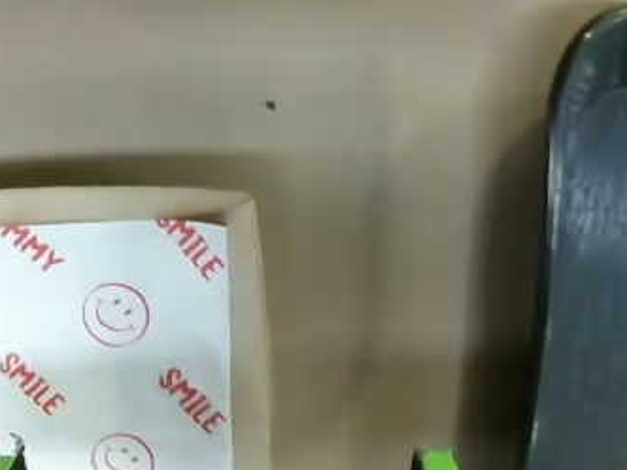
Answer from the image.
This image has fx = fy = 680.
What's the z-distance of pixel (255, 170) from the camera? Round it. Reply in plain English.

I'd say 17 cm.

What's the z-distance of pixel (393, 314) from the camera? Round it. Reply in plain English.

I'd say 18 cm.

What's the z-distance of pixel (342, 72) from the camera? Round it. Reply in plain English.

I'd say 17 cm.

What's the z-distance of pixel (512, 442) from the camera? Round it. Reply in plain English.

I'd say 19 cm.

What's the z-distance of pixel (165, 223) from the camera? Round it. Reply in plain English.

I'd say 17 cm.

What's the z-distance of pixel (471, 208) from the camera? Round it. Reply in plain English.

I'd say 18 cm.

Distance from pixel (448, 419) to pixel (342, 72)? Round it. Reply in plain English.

10 cm or so.

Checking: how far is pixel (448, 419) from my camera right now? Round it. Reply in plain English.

Its depth is about 19 cm.

